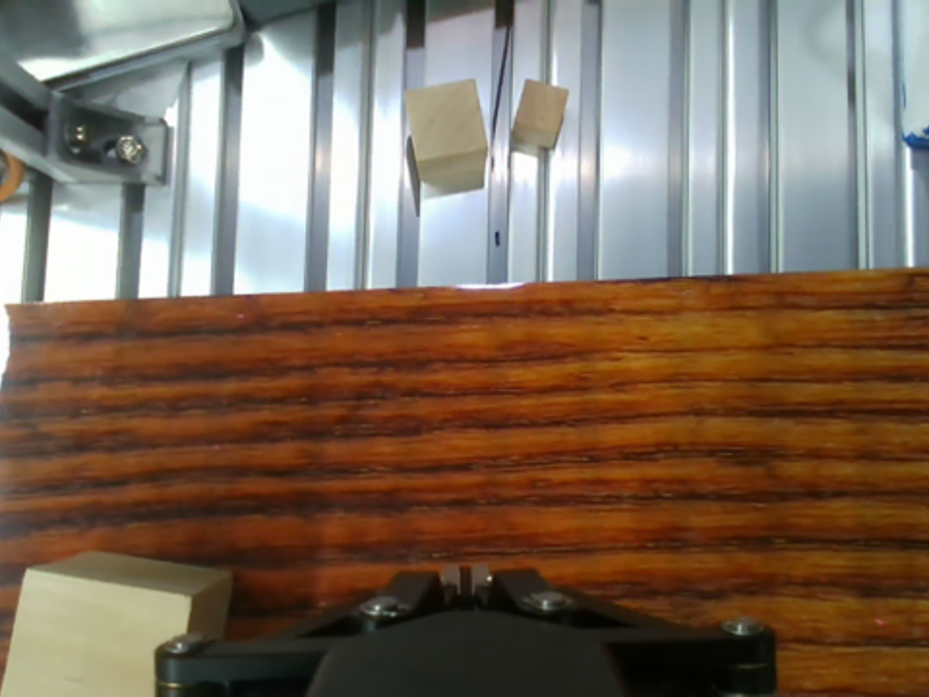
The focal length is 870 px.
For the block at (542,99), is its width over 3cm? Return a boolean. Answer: False
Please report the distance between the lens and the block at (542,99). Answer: I'd say 37.3cm.
